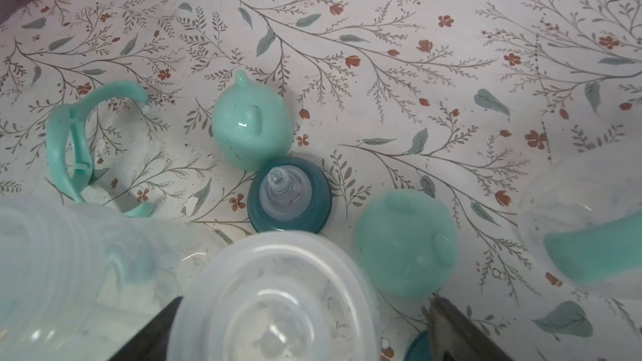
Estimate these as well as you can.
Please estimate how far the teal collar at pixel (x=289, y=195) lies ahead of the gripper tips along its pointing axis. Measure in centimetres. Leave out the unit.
10.2

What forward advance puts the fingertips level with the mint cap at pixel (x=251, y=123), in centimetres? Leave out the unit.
12.9

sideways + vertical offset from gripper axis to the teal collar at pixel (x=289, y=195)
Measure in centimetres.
left: 1.7, then down: 2.0

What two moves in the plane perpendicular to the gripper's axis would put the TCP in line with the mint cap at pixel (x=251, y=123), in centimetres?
left: 4.6, then up: 2.2

